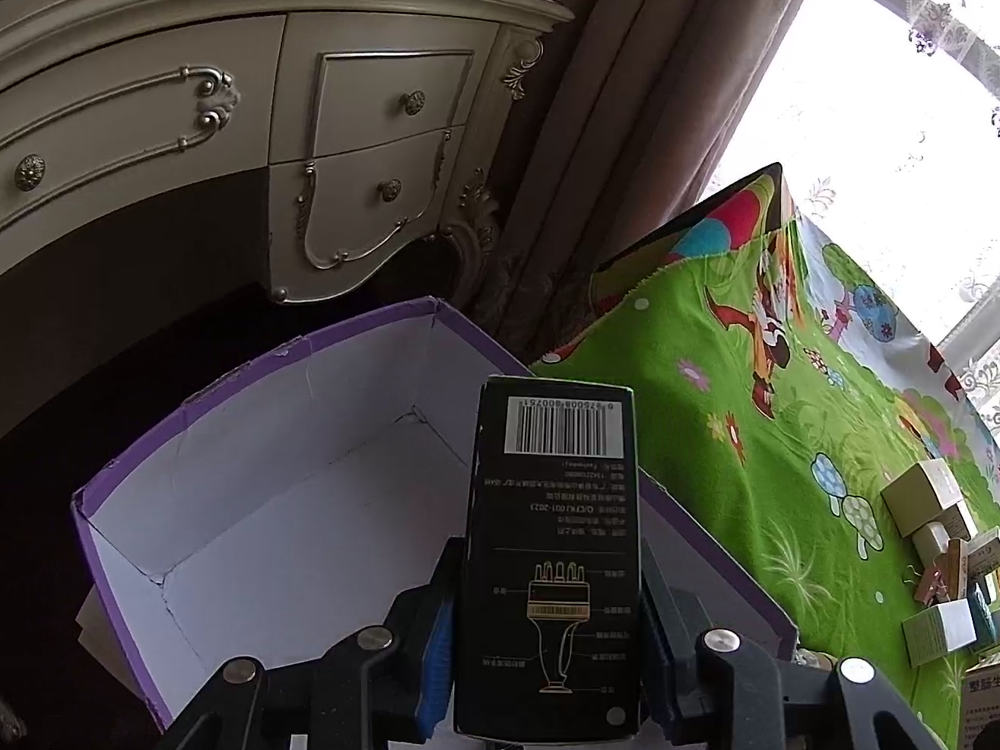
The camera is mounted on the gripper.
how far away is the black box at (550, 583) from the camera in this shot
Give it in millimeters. The black box at (550, 583) appears at a camera distance of 93 mm.
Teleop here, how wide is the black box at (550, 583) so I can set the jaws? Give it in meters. The black box at (550, 583) is approximately 0.04 m in width.
